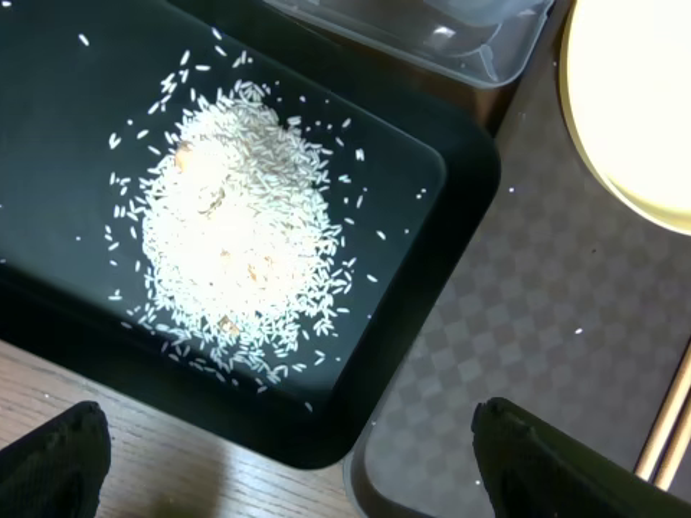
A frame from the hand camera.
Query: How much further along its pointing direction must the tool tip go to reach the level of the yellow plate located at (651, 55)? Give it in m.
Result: 0.199
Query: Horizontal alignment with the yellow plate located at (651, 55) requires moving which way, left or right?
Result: right
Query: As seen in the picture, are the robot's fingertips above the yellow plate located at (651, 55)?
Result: no
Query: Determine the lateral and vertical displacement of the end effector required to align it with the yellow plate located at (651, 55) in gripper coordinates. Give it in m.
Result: right by 0.193 / up by 0.062
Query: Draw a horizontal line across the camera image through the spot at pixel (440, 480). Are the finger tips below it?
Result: no
